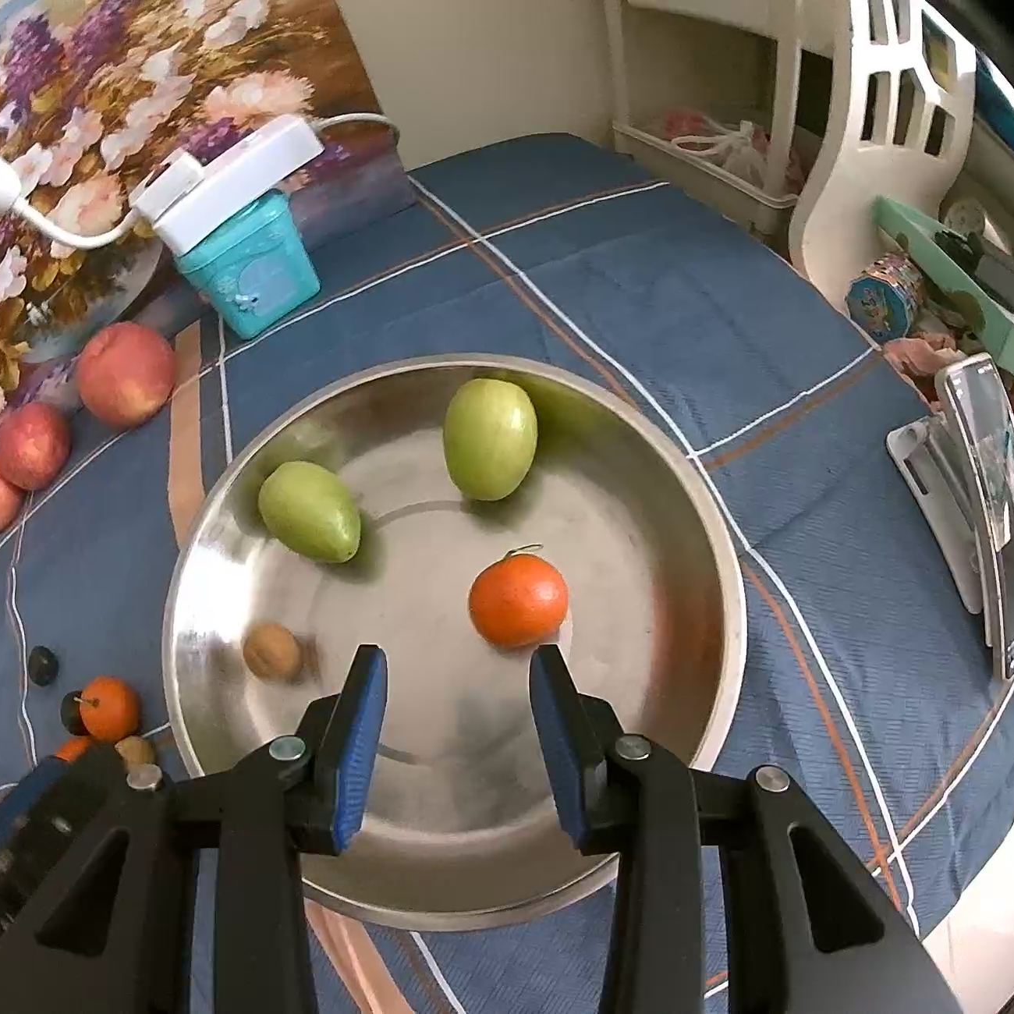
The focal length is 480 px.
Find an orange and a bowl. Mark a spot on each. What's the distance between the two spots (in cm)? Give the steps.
Orange: at (517, 599), depth ≈ 15.4 cm
Bowl: at (722, 547), depth ≈ 14.6 cm
Offset in the image plane ≈ 7.3 cm
Depth offset = 15.4 − 14.6 = 0.8 cm
Straight-line distance = √(offset in the image plane² + depth offset²) = √(7.3² + 0.8²) = 7.3 cm
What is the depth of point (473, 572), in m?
0.195
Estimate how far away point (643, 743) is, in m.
0.074
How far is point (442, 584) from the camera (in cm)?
19.6
